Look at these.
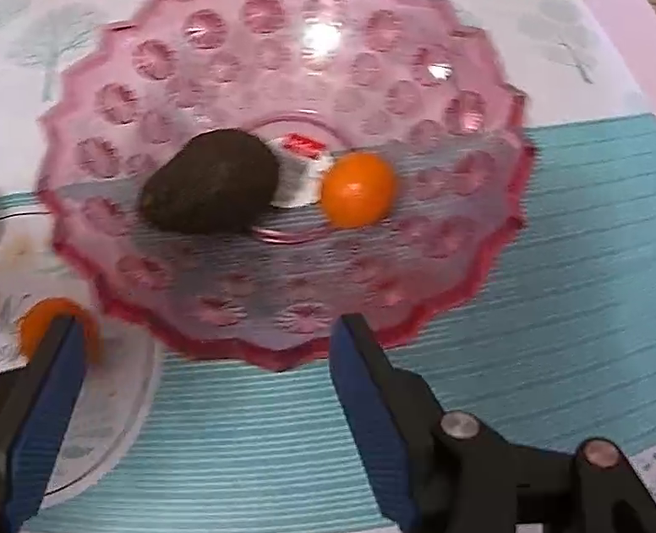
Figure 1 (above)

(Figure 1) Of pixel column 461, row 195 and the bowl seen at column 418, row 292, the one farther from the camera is pixel column 461, row 195.
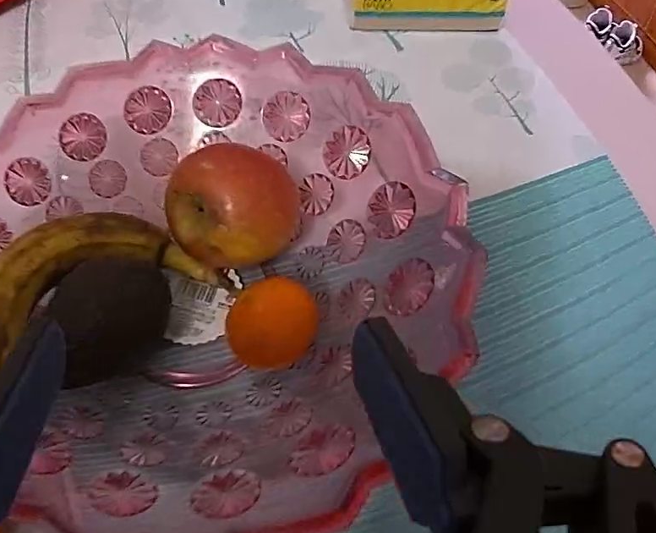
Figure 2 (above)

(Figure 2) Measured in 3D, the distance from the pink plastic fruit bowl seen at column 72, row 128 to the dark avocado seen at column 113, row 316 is 13.0 centimeters.
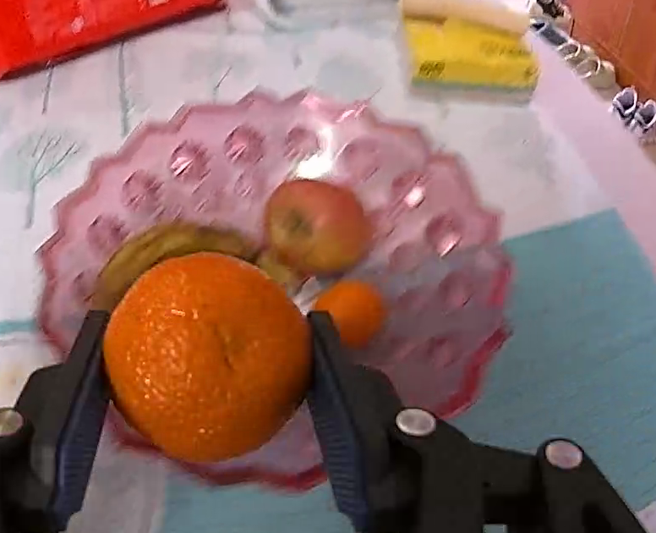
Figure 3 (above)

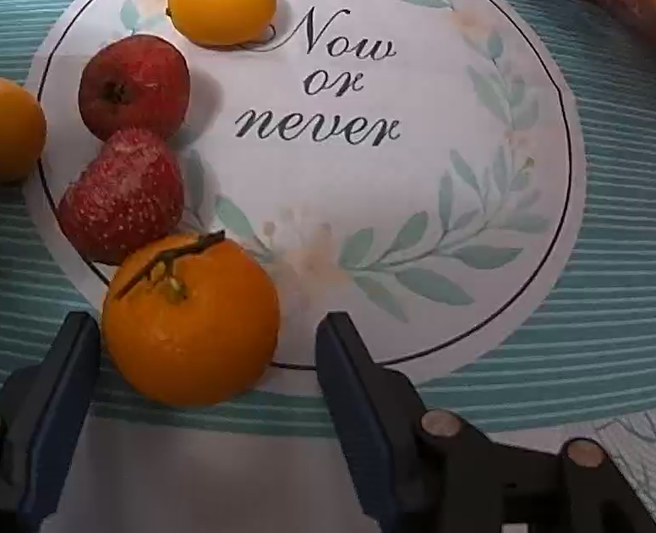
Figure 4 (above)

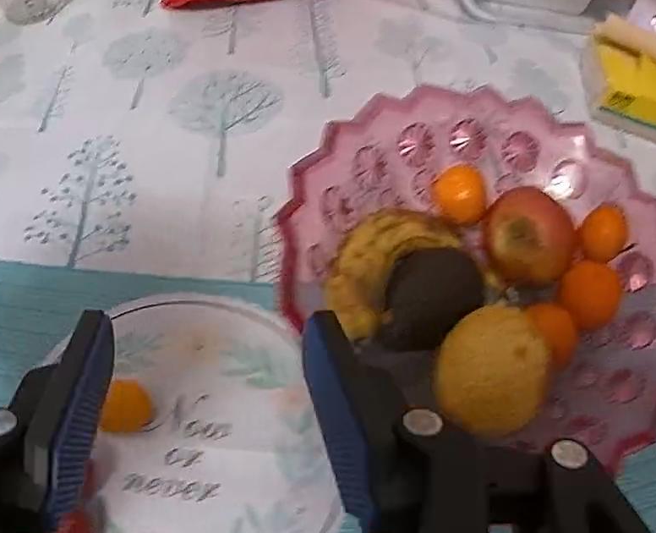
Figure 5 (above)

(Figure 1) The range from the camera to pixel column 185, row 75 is 32.3 centimeters.
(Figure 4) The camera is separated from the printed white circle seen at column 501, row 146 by 16.8 centimeters.
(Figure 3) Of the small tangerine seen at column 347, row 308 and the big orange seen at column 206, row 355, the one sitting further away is the small tangerine.
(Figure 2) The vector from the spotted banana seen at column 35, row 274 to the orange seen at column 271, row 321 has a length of 11.6 centimeters.
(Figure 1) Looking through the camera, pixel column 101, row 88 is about 28.7 centimeters away.
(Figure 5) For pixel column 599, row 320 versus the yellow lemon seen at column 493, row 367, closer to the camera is the yellow lemon seen at column 493, row 367.
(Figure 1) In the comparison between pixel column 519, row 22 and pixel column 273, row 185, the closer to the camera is pixel column 273, row 185.
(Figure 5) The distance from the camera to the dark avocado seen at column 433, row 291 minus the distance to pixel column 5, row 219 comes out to -5.4 centimeters.
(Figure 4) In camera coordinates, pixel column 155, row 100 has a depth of 12.6 centimeters.
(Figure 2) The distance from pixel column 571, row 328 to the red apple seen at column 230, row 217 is 20.8 centimeters.
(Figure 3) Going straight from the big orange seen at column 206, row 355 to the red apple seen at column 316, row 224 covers 22.6 centimeters.
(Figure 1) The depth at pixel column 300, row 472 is 25.8 centimeters.
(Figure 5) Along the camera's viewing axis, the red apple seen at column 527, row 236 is 31.2 centimeters out.
